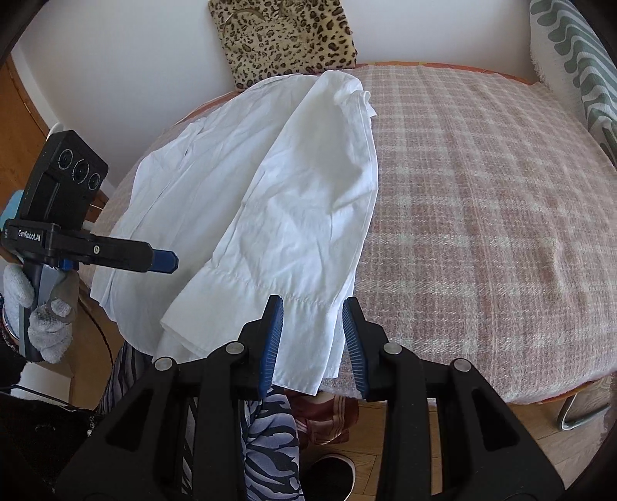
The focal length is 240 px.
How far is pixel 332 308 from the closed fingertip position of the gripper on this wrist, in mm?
31

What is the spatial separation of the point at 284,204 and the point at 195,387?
0.595 ft

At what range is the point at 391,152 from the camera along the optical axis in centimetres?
22.9

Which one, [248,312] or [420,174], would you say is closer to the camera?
[248,312]

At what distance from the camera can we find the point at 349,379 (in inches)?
5.20

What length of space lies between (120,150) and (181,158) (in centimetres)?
120.9

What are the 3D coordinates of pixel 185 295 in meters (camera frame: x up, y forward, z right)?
(-0.041, 0.169, -0.099)

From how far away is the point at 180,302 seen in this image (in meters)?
0.165

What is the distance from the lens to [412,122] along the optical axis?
0.828 feet

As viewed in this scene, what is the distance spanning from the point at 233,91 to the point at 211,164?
49.8cm

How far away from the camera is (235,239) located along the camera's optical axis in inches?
7.78

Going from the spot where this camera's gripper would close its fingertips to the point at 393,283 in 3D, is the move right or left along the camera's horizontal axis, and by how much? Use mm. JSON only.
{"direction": "right", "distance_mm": 57}

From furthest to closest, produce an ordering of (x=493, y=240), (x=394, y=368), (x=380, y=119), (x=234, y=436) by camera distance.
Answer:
(x=380, y=119) → (x=493, y=240) → (x=394, y=368) → (x=234, y=436)

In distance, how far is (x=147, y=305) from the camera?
20.9 cm

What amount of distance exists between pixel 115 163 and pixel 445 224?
182.9 centimetres

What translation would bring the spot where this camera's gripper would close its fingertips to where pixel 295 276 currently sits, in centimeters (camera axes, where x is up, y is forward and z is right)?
(1.2, 4.6, -1.1)

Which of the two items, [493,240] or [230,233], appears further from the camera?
[230,233]

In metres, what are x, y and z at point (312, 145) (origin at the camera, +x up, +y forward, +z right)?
(0.114, 0.263, 0.003)

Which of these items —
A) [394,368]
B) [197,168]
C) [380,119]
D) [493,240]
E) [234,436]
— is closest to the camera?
[234,436]

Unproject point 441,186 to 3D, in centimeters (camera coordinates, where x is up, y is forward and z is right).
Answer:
(5.2, 18.8, 12.0)

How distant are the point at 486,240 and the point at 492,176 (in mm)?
80

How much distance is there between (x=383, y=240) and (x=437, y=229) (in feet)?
0.148

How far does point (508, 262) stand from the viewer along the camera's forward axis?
0.437 feet

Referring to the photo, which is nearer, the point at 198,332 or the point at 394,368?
the point at 394,368

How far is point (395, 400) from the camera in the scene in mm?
53

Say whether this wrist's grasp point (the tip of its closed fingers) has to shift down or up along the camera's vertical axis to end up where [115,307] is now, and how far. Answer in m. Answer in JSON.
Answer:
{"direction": "down", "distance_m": 0.049}

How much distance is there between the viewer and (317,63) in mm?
460
